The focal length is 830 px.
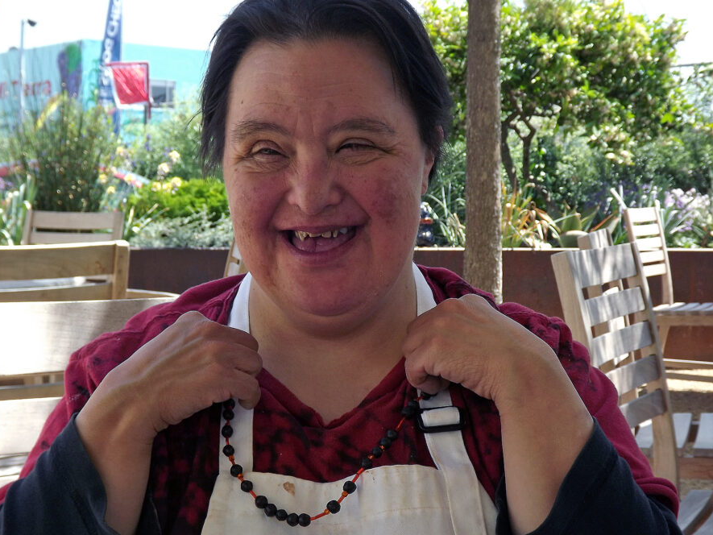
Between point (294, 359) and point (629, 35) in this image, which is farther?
point (629, 35)

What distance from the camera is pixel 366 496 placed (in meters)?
1.24

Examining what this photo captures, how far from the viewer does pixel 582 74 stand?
8.72 metres

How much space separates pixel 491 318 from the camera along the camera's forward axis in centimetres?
126

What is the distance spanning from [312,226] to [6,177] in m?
8.58

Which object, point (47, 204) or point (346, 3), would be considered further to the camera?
point (47, 204)

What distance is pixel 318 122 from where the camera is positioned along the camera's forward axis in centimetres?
124

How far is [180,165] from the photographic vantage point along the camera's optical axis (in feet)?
45.6

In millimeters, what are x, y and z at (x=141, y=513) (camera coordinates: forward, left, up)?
(1211, 315, -360)

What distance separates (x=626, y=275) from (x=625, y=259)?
7 cm

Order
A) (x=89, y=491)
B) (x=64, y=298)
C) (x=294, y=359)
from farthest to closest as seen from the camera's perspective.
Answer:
1. (x=64, y=298)
2. (x=294, y=359)
3. (x=89, y=491)

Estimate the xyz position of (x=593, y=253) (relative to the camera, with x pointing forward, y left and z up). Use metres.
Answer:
(2.31, -0.65, 0.04)

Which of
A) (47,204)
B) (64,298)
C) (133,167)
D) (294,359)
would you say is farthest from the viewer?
(133,167)

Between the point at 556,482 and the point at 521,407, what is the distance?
11cm

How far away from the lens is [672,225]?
810 centimetres

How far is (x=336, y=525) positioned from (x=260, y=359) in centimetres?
27

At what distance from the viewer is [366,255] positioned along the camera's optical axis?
1273 millimetres

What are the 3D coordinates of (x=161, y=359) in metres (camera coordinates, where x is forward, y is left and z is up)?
(1.21, 0.29, -0.14)

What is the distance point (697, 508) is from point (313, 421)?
1468mm

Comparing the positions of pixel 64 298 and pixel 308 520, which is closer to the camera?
pixel 308 520

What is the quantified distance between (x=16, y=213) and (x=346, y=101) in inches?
267

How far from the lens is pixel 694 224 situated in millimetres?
8344

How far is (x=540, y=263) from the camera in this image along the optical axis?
6.50 metres
